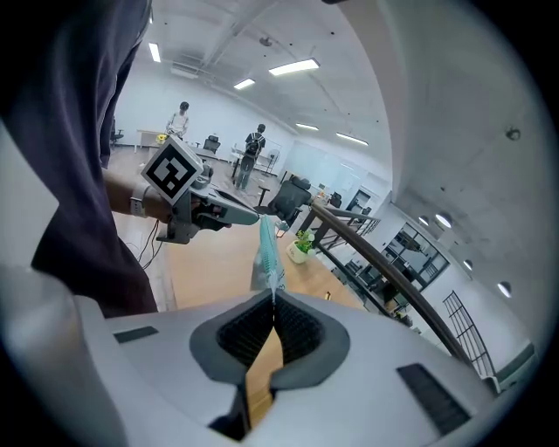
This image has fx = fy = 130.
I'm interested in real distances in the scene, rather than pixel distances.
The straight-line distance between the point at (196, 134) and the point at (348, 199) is 19.4 ft.
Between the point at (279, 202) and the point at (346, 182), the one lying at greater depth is the point at (346, 182).
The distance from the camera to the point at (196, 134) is 11.9 ft.
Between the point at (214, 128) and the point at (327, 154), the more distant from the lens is the point at (327, 154).
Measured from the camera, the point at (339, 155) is 14.6 ft away.
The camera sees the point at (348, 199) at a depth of 14.7 ft.
